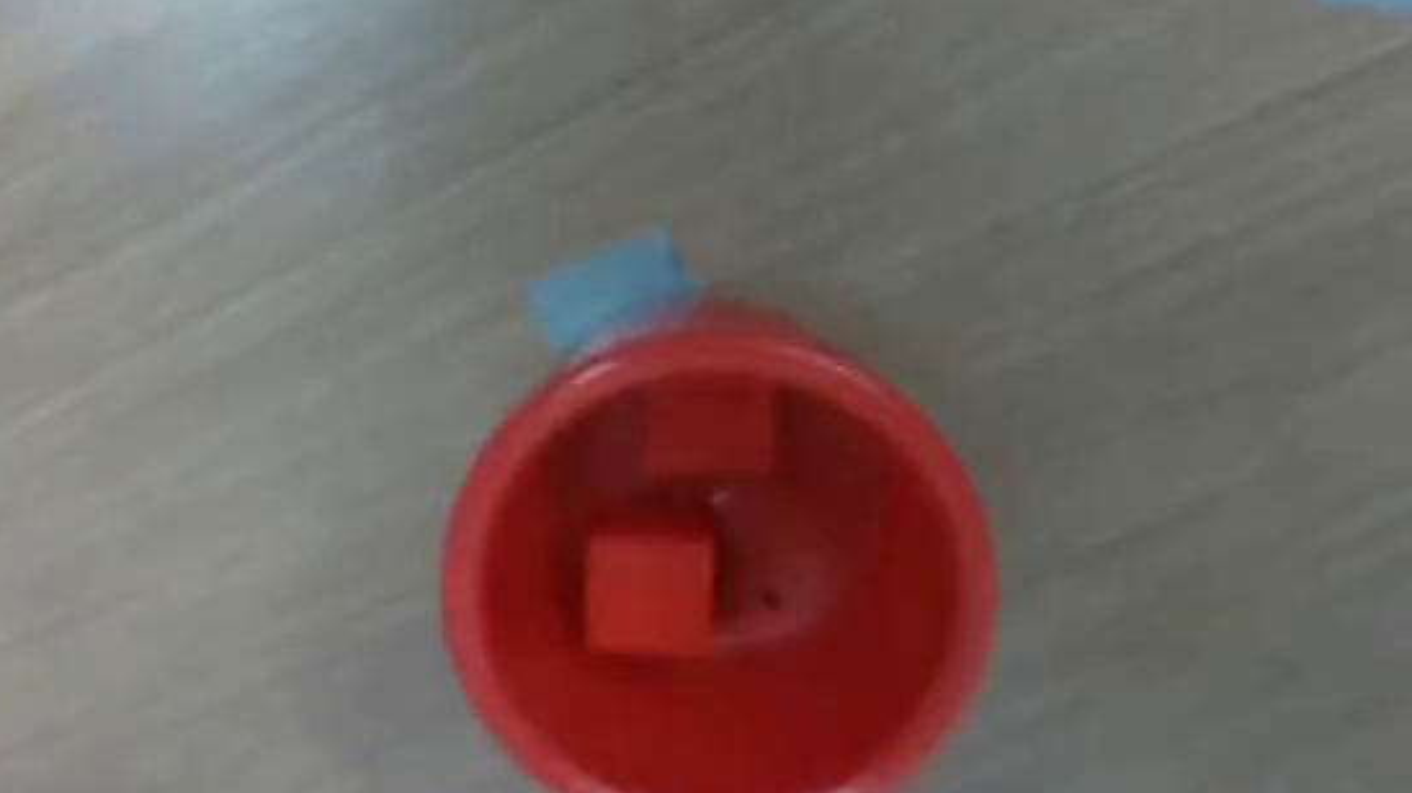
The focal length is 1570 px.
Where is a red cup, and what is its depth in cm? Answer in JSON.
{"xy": [720, 441], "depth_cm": 31.7}
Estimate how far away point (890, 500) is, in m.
0.31
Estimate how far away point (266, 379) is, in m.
0.34
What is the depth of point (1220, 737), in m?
0.35
